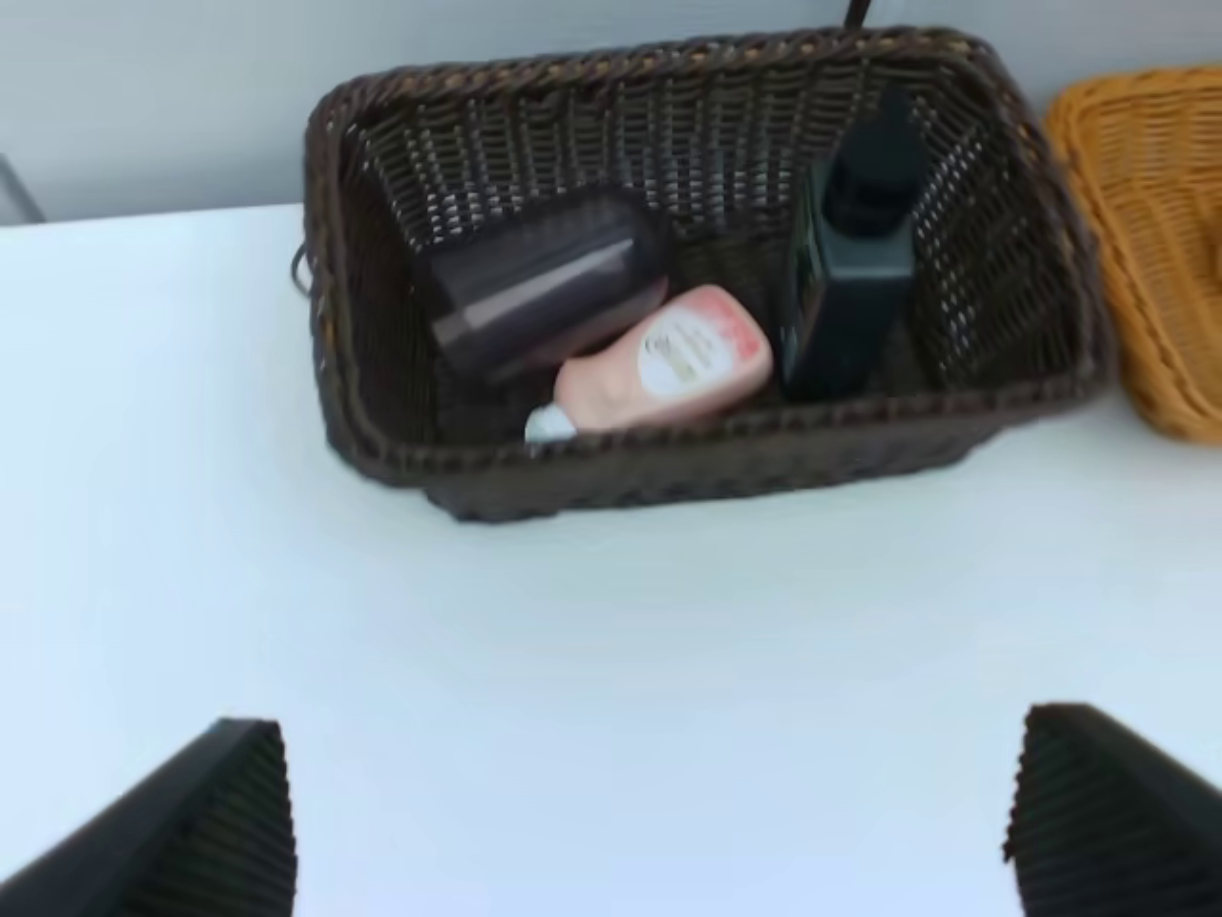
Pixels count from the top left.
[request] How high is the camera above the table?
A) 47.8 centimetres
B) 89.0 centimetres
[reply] A
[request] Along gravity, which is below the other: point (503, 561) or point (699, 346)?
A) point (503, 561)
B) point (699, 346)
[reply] A
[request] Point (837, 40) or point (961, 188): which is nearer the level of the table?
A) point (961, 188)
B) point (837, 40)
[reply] A
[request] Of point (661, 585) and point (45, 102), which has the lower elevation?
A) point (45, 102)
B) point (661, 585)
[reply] B
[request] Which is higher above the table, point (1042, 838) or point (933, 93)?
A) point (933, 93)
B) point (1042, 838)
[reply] B
